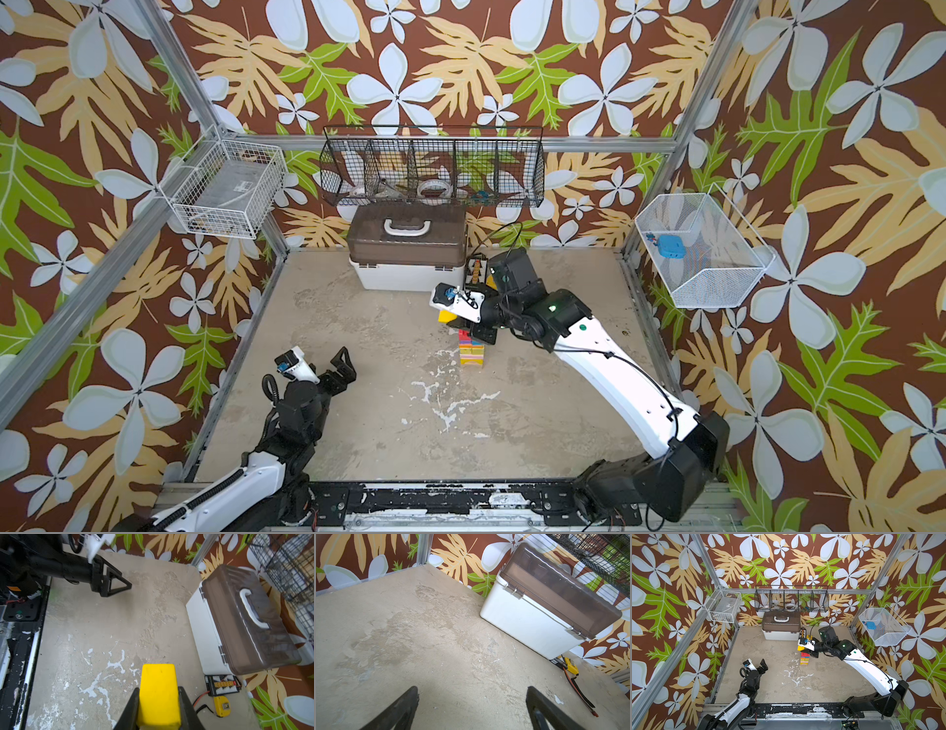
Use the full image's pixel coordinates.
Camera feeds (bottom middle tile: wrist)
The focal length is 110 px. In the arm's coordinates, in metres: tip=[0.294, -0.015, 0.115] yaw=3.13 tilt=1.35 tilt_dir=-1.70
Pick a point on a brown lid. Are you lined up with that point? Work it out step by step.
Brown lid: pixel (550, 592)
Going straight down, the gripper lands at: (437, 723)
Offset right in the image ~ 0.194 m
Offset up in the image ~ 0.239 m
Image right, in the arm's axes = (cos(yaw), sin(yaw)) = (cos(3.13), sin(3.13)) = (-1.000, 0.012)
Image up, in the arm's axes = (-sin(yaw), cos(yaw)) = (-0.012, -1.000)
Move = offset right * image right + offset up * image up = 0.194 * (-1.000, 0.012) + 0.239 * (-0.012, -1.000) = (-0.197, -0.237) m
New position = tip + move = (0.294, -0.015) + (-0.197, -0.237) = (0.097, -0.252) m
Distance to move = sqrt((-0.197)**2 + (-0.237)**2) = 0.308 m
Lined up (within 0.02 m)? 0.308 >= 0.02, so no
